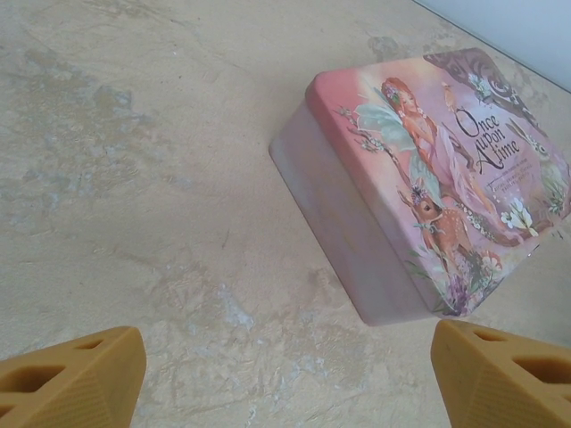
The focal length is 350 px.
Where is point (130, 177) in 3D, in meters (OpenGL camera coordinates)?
(-0.104, 0.023, -0.237)

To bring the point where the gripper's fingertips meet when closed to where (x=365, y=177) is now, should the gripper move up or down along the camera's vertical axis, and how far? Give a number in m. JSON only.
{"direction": "up", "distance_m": 0.055}

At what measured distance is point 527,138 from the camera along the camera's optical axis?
31.7 centimetres

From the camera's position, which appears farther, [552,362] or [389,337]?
[389,337]

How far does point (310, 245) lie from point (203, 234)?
8.5 cm

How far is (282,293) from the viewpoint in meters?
0.252

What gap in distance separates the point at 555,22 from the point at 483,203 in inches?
23.28

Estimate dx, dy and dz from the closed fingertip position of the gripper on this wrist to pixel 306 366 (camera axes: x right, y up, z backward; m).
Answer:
(0.016, -0.073, -0.145)

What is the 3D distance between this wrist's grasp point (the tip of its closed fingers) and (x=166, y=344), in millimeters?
142

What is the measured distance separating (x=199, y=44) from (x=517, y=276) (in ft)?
1.312

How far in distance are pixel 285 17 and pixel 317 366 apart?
0.345 metres

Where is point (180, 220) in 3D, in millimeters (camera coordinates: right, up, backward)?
(-70, -6, -241)

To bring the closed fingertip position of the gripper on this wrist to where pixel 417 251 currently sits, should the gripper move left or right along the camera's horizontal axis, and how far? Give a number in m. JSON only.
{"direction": "right", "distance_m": 0.080}

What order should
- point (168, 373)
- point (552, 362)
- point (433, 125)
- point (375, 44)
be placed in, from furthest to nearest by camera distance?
point (375, 44) > point (433, 125) > point (168, 373) > point (552, 362)

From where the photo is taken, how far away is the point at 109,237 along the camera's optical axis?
21.7 centimetres

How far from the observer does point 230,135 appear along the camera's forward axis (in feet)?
0.935

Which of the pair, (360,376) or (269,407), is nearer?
(269,407)

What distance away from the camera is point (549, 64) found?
68.2 centimetres

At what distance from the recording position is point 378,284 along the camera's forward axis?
0.241 m

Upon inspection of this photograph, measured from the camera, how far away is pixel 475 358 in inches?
2.92

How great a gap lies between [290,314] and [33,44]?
0.869 feet

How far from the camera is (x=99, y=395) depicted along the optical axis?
7.3 cm

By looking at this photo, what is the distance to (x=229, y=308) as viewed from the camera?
233 mm

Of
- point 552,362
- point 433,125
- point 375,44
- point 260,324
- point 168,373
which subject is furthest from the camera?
point 375,44

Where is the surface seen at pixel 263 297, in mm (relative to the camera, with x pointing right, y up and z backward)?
(-13, -60, -245)

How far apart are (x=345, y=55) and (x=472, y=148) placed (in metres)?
0.191

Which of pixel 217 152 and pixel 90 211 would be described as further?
pixel 217 152
